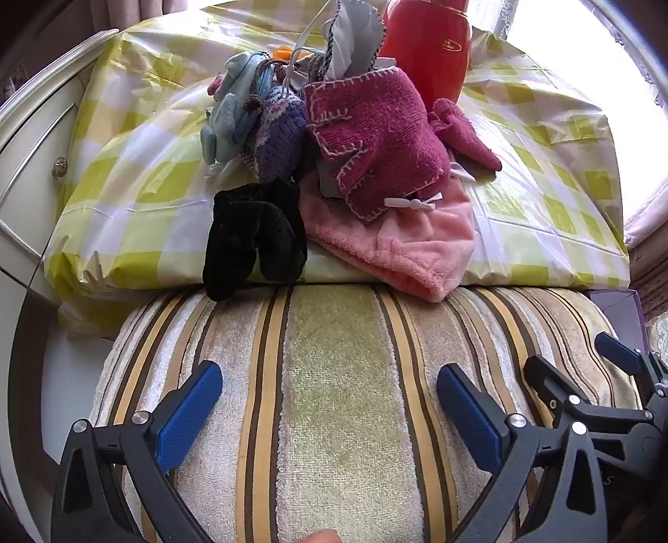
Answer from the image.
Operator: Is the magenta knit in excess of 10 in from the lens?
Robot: no
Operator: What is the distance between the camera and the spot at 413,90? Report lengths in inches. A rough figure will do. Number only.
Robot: 5
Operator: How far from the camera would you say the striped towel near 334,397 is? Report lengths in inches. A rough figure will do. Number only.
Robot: 4
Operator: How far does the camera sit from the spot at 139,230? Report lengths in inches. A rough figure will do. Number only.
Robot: 7
